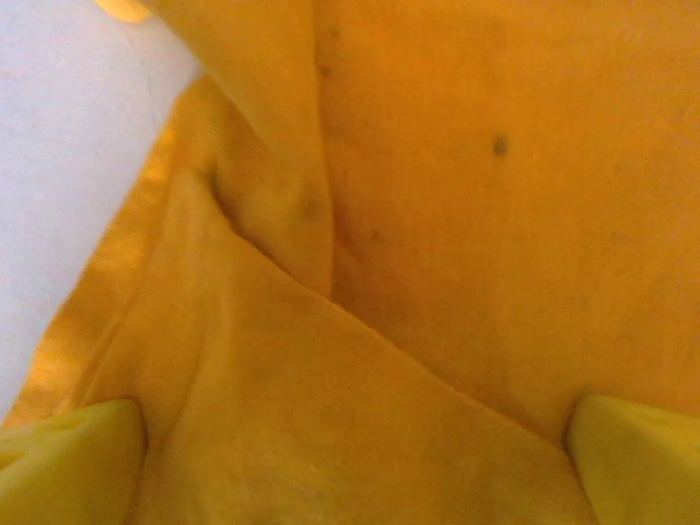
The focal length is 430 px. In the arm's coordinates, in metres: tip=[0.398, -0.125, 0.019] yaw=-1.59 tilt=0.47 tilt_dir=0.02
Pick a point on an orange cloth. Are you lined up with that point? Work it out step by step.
Orange cloth: pixel (438, 219)
Spot straight below the gripper: (357, 421)
Offset right in the image ~ 0.017 m
Offset up in the image ~ 0.043 m
Image right, in the arm's axes = (cos(yaw), sin(yaw)) = (cos(-1.59), sin(-1.59)) = (-0.019, -1.000)
Image up, in the arm's axes = (-sin(yaw), cos(yaw)) = (1.000, -0.019)
Move = offset right * image right + offset up * image up = 0.017 * (-0.019, -1.000) + 0.043 * (1.000, -0.019) = (0.043, -0.018) m
Goal = tip + move = (0.398, -0.125) + (0.043, -0.018) = (0.441, -0.143) m
Distance to move = sqrt(0.043**2 + (-0.018)**2) = 0.047 m
Lined up (within 0.02 m)? 0.047 >= 0.02, so no
